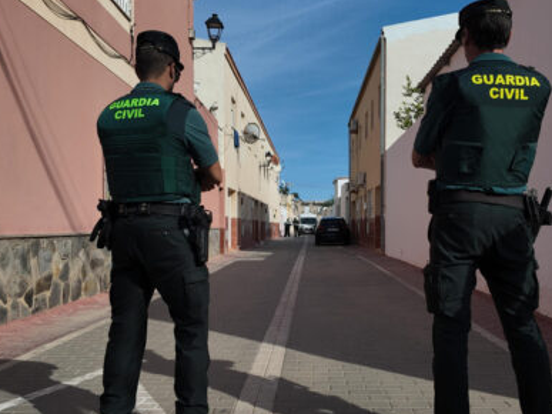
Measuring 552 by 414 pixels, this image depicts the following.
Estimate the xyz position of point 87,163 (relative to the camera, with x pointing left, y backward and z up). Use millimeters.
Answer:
(3037, -9326, 696)

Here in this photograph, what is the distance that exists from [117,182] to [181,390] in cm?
106

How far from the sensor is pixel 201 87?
73.5ft

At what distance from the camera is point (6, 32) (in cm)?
682

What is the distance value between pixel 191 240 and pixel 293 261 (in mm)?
14208

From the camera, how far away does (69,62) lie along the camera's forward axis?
8.63m

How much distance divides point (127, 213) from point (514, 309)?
186 centimetres

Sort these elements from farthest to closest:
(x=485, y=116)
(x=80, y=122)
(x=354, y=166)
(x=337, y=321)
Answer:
(x=354, y=166)
(x=80, y=122)
(x=337, y=321)
(x=485, y=116)

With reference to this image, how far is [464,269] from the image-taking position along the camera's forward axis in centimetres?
247

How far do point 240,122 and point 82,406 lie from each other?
2467cm

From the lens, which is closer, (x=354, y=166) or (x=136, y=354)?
(x=136, y=354)

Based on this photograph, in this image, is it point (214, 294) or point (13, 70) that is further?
point (214, 294)

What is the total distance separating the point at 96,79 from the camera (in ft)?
31.7

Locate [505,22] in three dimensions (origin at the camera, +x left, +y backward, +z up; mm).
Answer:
(-1058, -2628, 849)

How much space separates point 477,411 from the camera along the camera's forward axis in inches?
132

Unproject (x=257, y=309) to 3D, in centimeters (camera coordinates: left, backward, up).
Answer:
(25, -770, -138)

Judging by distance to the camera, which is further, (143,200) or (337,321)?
(337,321)

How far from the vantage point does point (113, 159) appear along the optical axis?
9.26 feet

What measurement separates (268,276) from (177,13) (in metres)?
7.39

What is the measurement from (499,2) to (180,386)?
238 cm

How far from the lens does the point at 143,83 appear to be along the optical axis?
294 cm

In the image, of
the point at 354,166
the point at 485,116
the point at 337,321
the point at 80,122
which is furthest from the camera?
the point at 354,166

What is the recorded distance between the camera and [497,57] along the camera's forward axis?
258 cm
